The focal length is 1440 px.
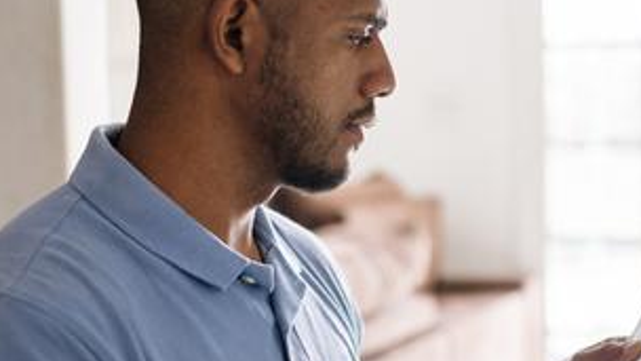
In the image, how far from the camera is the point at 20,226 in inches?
46.5

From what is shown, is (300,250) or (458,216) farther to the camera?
(458,216)

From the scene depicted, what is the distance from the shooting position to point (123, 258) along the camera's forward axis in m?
1.19

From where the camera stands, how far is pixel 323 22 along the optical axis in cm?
126

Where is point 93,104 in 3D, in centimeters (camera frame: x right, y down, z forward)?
(-36, -12, 232)

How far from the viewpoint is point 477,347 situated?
4149 mm

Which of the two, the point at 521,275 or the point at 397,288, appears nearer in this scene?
the point at 397,288

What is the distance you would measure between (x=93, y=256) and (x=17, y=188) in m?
1.14

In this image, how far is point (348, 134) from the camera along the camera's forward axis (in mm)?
1292

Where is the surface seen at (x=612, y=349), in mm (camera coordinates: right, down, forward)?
(287, 166, 1393)

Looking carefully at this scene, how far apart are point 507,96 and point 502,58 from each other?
0.13 metres

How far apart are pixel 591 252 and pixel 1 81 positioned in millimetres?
3161

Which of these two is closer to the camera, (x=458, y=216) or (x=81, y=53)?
(x=81, y=53)

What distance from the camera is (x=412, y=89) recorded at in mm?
5123

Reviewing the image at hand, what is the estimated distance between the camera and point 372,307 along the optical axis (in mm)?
3454

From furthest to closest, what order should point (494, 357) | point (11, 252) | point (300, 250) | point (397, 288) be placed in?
point (494, 357) → point (397, 288) → point (300, 250) → point (11, 252)

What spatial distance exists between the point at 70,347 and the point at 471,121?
161 inches

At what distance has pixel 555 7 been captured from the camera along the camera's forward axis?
501cm

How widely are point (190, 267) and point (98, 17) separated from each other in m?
1.19

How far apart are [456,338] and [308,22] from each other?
8.94 feet

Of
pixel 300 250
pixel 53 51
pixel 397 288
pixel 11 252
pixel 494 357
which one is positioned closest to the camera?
pixel 11 252

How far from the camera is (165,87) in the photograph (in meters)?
1.28

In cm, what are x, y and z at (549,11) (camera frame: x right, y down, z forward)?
(80, -59, 502)
